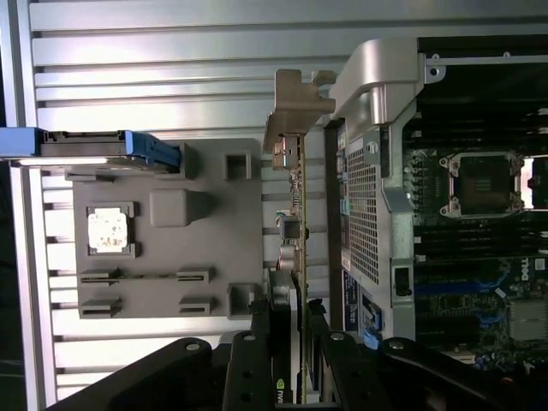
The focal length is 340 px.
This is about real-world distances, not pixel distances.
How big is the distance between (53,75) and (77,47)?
0.144 feet

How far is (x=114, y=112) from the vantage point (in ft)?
1.294

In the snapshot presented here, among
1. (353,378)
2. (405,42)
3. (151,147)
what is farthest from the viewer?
(151,147)

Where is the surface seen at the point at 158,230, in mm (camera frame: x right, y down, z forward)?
(-133, 25, 393)

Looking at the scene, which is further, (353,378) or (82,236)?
(82,236)

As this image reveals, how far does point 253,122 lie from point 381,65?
19.2cm

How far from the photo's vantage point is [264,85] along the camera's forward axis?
0.392m

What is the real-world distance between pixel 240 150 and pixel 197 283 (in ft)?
0.536

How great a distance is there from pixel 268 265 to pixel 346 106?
205mm

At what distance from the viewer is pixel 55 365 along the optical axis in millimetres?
408

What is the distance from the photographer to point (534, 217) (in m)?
0.383

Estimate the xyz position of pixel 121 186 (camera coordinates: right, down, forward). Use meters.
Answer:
(-0.176, -0.027, 0.388)

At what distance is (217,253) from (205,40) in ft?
0.814

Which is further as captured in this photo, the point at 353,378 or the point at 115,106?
the point at 115,106

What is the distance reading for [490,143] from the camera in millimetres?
379

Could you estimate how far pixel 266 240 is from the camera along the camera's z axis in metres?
0.402

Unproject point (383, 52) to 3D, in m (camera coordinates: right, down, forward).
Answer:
(0.075, -0.107, 0.228)

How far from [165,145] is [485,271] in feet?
1.229

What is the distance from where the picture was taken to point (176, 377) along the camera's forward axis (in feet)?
0.305

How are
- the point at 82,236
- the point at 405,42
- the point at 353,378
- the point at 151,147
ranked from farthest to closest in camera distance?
the point at 82,236 → the point at 151,147 → the point at 405,42 → the point at 353,378

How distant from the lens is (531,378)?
1.295ft

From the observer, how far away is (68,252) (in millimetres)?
399

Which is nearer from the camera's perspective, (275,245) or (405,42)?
(405,42)
